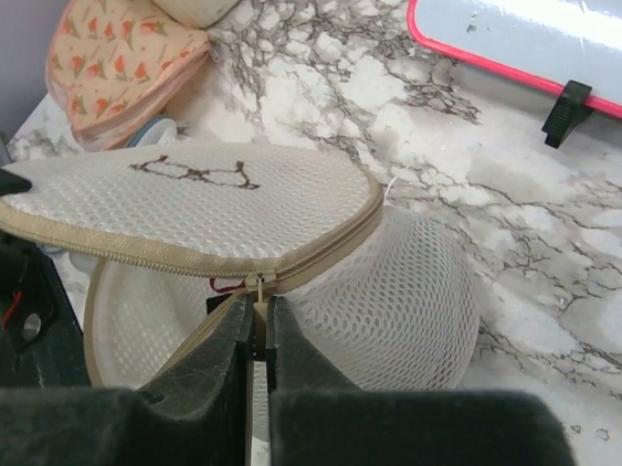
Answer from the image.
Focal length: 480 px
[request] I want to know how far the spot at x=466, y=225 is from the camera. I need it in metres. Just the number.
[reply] 0.323
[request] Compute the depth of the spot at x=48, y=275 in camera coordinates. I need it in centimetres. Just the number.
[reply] 51.6
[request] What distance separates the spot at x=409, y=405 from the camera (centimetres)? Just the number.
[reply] 3.4
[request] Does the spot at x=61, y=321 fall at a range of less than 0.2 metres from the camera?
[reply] No
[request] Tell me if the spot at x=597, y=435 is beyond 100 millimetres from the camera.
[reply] Yes
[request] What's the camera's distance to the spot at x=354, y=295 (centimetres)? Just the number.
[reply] 16.2
